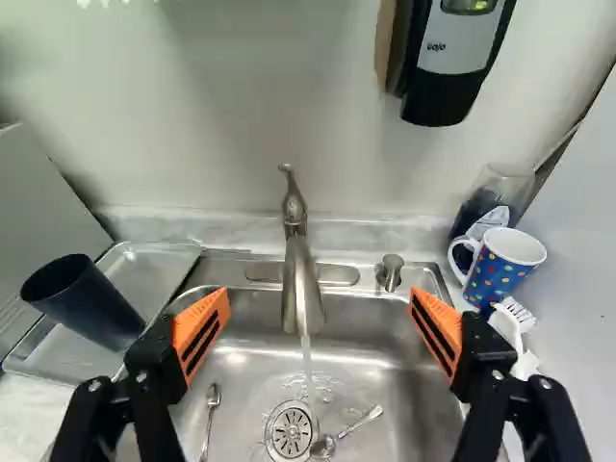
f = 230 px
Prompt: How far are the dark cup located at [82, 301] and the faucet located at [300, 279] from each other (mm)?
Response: 322 mm.

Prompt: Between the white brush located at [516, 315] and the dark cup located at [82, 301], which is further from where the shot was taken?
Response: The white brush.

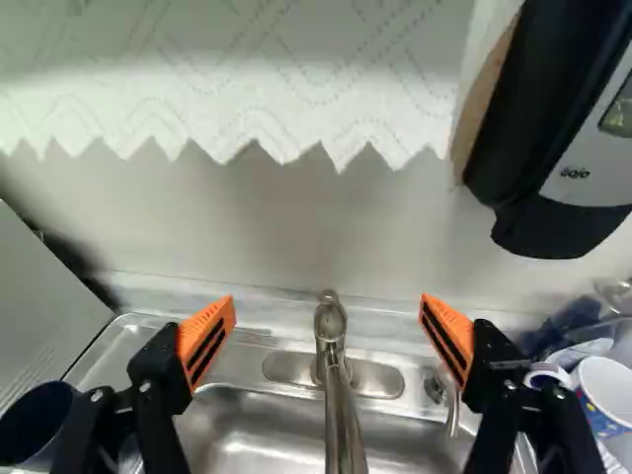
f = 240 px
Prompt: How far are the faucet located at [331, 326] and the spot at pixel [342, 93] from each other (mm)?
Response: 286 mm.

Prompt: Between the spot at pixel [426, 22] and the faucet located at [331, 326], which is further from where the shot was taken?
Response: The faucet located at [331, 326].

